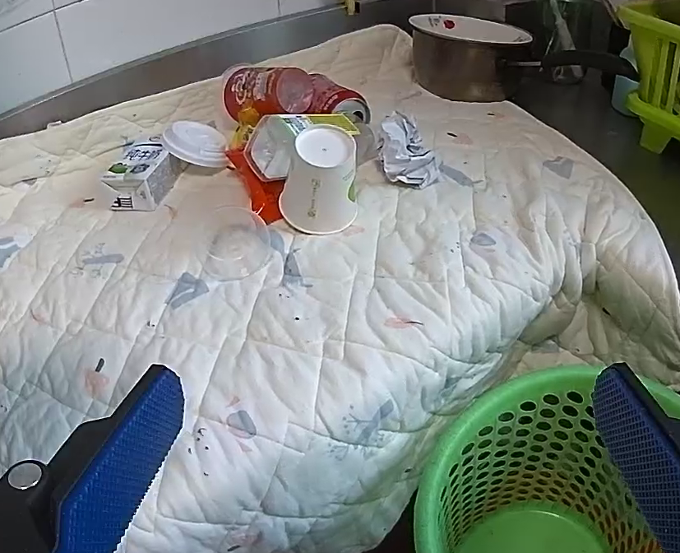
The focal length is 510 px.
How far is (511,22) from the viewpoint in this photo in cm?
70.8

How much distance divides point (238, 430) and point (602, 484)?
0.39m

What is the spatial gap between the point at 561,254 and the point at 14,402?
0.49m

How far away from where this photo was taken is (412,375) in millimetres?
359

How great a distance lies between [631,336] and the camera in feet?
1.48

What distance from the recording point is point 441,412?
0.41m

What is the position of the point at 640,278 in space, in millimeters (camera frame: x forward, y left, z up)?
(397, -267, -7)

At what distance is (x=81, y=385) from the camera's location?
1.165 feet

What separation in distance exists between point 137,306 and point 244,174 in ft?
0.58

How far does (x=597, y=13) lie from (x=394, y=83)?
0.36 metres

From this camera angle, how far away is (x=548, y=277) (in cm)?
41.0

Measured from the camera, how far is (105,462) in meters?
0.09

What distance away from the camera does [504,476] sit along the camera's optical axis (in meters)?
0.48

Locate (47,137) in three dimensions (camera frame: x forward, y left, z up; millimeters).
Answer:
(556, 382, 168)

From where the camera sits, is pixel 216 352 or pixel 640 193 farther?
pixel 640 193

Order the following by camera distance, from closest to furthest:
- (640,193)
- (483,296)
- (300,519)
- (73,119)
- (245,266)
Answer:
(300,519) < (483,296) < (245,266) < (640,193) < (73,119)

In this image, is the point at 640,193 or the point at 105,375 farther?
the point at 640,193

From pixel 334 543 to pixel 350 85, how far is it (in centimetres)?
61.9

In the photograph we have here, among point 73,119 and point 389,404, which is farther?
point 73,119

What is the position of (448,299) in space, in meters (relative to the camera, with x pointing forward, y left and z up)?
(0.391, -0.085, -0.018)

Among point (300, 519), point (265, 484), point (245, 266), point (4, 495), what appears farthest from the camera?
point (245, 266)

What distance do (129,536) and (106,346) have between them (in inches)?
6.43

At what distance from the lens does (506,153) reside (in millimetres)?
545
